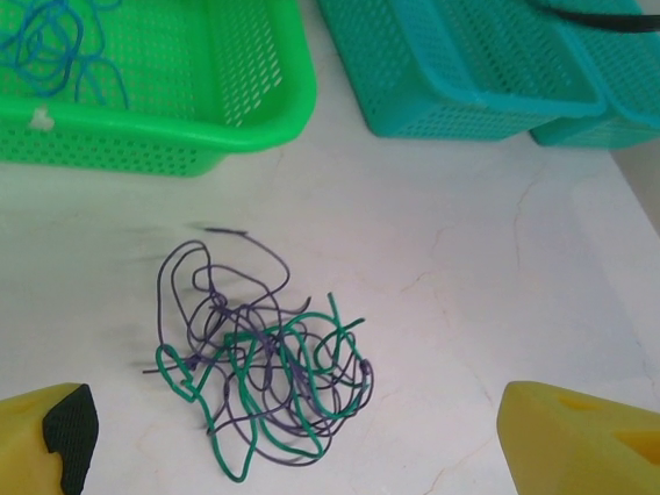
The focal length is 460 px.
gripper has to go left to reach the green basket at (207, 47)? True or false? true
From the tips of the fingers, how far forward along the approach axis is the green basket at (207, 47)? 13.2 in forward.
